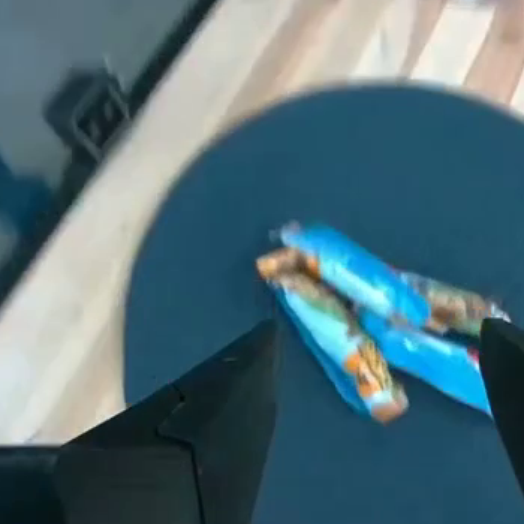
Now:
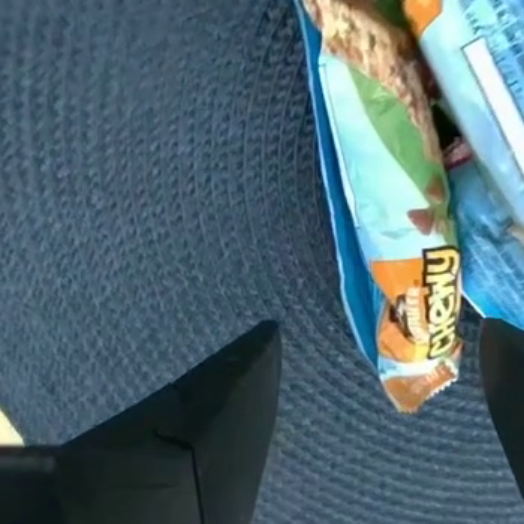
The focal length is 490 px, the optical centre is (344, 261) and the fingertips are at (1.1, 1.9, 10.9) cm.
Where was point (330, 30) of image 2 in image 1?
[286, 285]
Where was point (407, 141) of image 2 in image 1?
[331, 310]
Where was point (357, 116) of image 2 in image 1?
[308, 310]
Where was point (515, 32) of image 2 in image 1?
[346, 255]
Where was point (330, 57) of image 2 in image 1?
[289, 294]
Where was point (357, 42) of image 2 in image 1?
[297, 284]
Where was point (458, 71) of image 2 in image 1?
[336, 278]
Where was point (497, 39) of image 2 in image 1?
[343, 261]
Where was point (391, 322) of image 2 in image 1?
[361, 383]
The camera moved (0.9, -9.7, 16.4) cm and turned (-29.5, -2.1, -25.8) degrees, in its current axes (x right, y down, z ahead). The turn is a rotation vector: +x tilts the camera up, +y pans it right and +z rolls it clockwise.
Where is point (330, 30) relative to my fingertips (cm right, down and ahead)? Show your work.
Match in image 1: (286, 285)
Lens distortion: small
With the camera's turn undone = (286, 285) rotated by (29.5, 2.1, 25.8) degrees = (354, -4)
Disparity in y = -4 - 30 = -34 px
Pixels from centre = -4 - 261 = -265 px
Depth = (focal length * move down - pixels from centre * move ahead) / disparity = (490 * (-9.7) - (-265) * 16.4) / (-34) = (-4753 - (-4346)) / (-34) = -407 / (-34) = 12.0 cm
Right of the camera = (x - centre x) * depth / focal length = (330 - 344) * 12.0 / 490 = -0.3 cm
Down from the camera = (y - centre y) * depth / focal length = (30 - 261) * 12.0 / 490 = -5.7 cm
From the fingertips = (right, down, depth) - fingertips = (-0.3, -5.7, 12.0) - (1.1, 1.9, 10.9) = (-1.4, -7.6, 1.1) cm
Would the fingertips close on that exact spot? no
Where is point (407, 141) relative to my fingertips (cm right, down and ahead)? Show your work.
Match in image 1: (331, 310)
Lens distortion: small
With the camera's turn undone = (331, 310) rotated by (29.5, 2.1, 25.8) degrees = (387, 47)
Disparity in y = 47 - 141 = -94 px
Pixels from centre = 47 - 261 = -214 px
Depth = (focal length * move down - pixels from centre * move ahead) / disparity = (490 * (-9.7) - (-214) * 16.4) / (-94) = (-4753 - (-3509.6)) / (-94) = -1243.4 / (-94) = 13.2 cm
Right of the camera = (x - centre x) * depth / focal length = (407 - 344) * 13.2 / 490 = 1.7 cm
Down from the camera = (y - centre y) * depth / focal length = (141 - 261) * 13.2 / 490 = -3.2 cm
From the fingertips = (right, down, depth) - fingertips = (1.7, -3.2, 13.2) - (1.1, 1.9, 10.9) = (0.6, -5.1, 2.3) cm
Would the fingertips close on that exact spot? no
